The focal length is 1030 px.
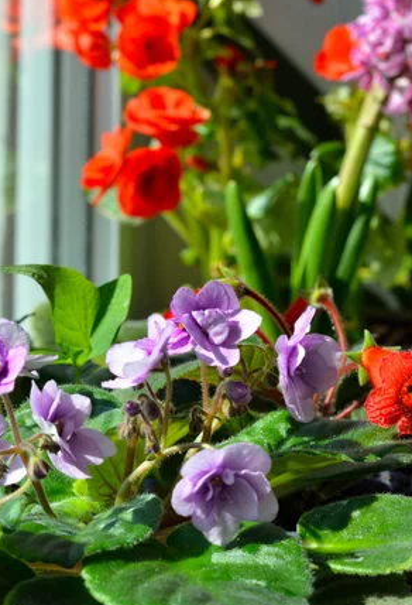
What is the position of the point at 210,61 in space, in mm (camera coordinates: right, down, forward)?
(7, -339, 1459)

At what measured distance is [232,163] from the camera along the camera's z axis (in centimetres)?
131

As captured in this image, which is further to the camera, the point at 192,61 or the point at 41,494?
the point at 192,61

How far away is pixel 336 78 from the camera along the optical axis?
3.71 ft

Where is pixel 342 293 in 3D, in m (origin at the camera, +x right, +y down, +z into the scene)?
(0.13, -0.01, 0.97)

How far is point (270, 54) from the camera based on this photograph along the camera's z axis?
1584mm

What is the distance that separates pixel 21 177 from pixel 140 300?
0.35 metres

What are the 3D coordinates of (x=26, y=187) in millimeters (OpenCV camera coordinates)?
(-198, -126, 1134)

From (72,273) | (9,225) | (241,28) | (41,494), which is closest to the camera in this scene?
(41,494)

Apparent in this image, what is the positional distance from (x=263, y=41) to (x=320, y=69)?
47 cm

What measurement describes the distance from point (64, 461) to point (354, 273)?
0.64 meters

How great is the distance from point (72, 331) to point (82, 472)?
0.16m

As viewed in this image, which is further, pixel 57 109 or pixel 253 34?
pixel 253 34

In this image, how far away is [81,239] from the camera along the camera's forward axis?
1.31 m

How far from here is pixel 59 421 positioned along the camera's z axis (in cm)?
42

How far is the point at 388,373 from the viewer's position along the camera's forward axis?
477 millimetres

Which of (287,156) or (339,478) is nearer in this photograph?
(339,478)

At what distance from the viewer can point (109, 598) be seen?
0.35 metres

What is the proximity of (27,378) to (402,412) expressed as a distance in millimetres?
226

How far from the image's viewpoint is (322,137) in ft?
5.23

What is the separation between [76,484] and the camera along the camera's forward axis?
49 cm

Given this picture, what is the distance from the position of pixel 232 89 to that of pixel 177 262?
32 cm

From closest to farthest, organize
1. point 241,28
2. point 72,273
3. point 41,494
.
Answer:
point 41,494
point 72,273
point 241,28
